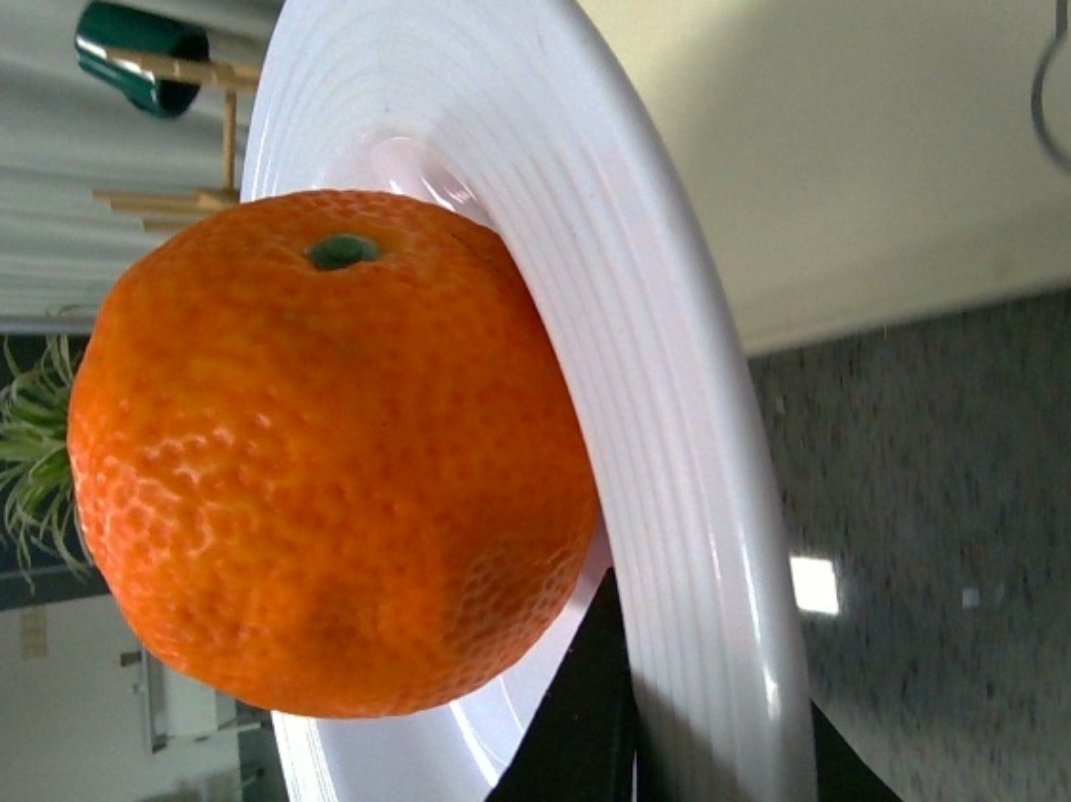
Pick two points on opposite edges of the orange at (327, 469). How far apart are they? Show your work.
True span ≈ 7.1 cm
Edge pixels: (249, 203), (399, 715)
Span in the image = √((399 - 249)² + (715 - 203)²) = 534 px
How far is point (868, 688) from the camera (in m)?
0.220
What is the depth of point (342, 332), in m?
0.083
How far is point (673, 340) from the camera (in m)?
0.061
